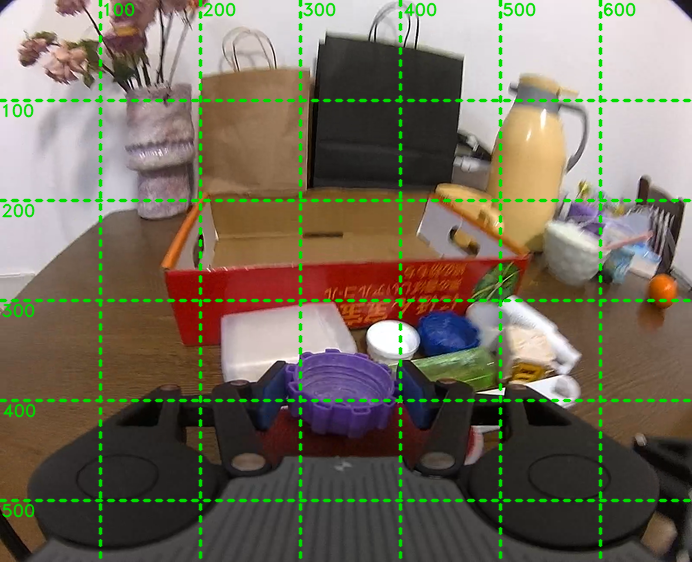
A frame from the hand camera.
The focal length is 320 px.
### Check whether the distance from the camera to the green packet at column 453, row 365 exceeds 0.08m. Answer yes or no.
yes

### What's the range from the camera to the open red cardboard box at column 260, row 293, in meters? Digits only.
0.226

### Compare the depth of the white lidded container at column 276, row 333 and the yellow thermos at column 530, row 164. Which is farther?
yellow thermos

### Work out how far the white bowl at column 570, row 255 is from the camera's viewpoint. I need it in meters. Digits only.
0.380

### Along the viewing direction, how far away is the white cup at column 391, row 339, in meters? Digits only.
0.246

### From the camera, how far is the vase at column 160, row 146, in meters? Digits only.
0.428

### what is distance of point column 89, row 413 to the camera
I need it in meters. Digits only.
0.162

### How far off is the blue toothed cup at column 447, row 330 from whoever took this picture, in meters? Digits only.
0.253

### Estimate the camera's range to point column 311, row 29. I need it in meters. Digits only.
0.464

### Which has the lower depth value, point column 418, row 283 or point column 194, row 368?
point column 194, row 368

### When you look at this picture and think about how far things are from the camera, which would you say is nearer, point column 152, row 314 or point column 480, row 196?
point column 152, row 314

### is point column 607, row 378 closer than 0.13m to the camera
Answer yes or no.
no

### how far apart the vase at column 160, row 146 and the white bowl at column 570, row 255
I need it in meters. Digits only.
0.652

